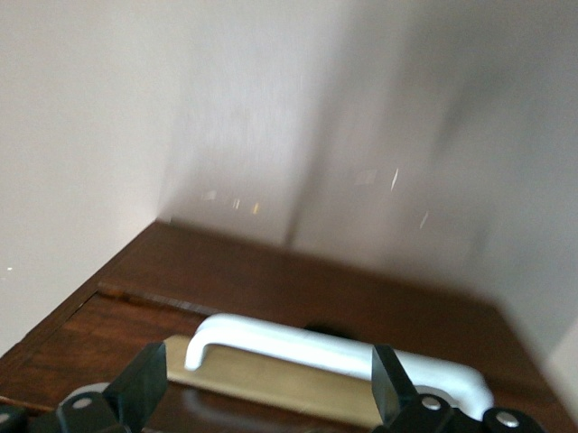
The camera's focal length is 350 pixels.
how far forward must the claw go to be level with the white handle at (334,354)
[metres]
~0.015 metres
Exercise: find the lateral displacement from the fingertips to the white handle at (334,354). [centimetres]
Right by 3.2 centimetres
